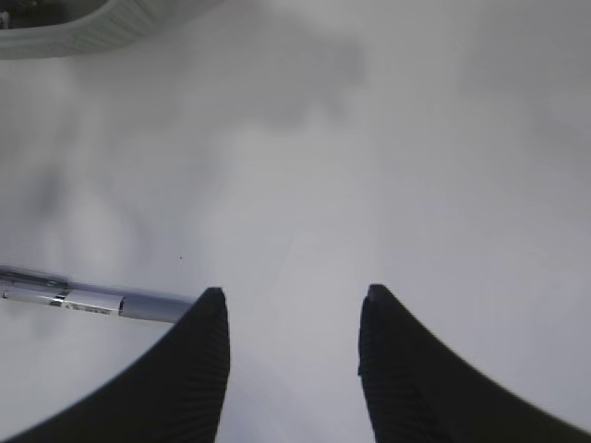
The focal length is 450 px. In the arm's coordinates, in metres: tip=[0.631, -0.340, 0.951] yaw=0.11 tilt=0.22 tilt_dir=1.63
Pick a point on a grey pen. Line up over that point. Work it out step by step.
Grey pen: at (30, 286)
Going straight down, the gripper lands at: (285, 192)
Gap right in the picture ≈ -0.150 m
Gap up in the picture ≈ -0.053 m
Picture right, in the arm's axes = (cos(yaw), sin(yaw)) = (cos(0.11), sin(0.11)) = (0.994, 0.110)
Picture up, in the arm's axes = (-sin(yaw), cos(yaw)) = (-0.110, 0.994)
Move = gap right × picture right + gap up × picture up = -0.150 × (0.994, 0.110) + (-0.053) × (-0.110, 0.994) = (-0.143, -0.069) m
Goal = tip + move = (0.631, -0.340) + (-0.143, -0.069) = (0.488, -0.409) m
Distance to move = √((-0.143)² + (-0.069)²) = 0.159 m
Lined up before the move (within 0.02 m)? 0.159 ≥ 0.02, so no
